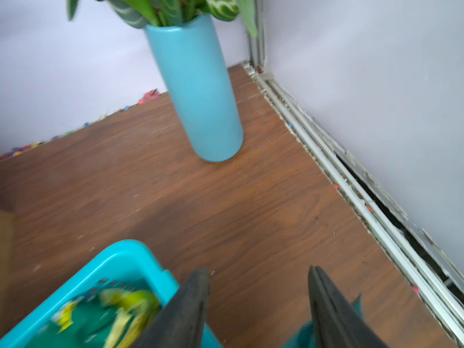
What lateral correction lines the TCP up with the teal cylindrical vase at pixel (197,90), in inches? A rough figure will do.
left 3 inches
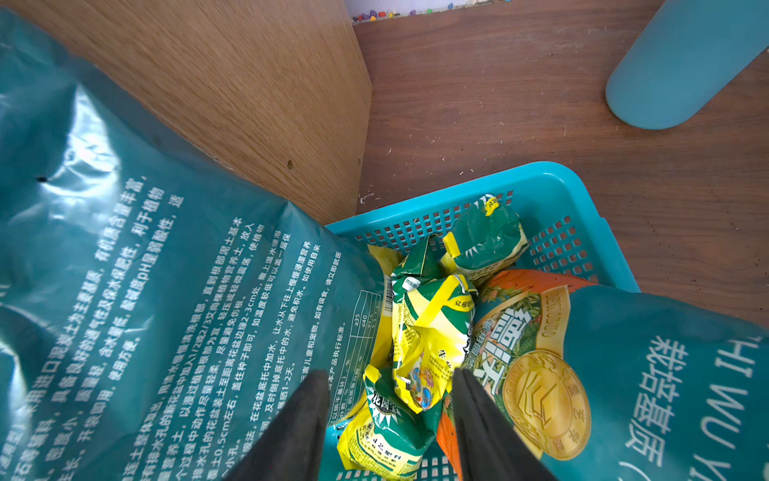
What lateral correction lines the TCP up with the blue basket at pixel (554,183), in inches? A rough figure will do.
right 6 inches
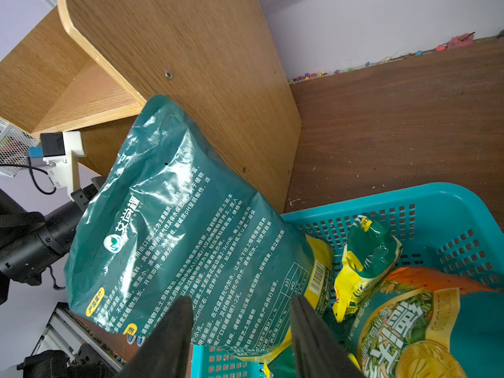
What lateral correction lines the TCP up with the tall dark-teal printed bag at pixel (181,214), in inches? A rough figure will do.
left 2 inches
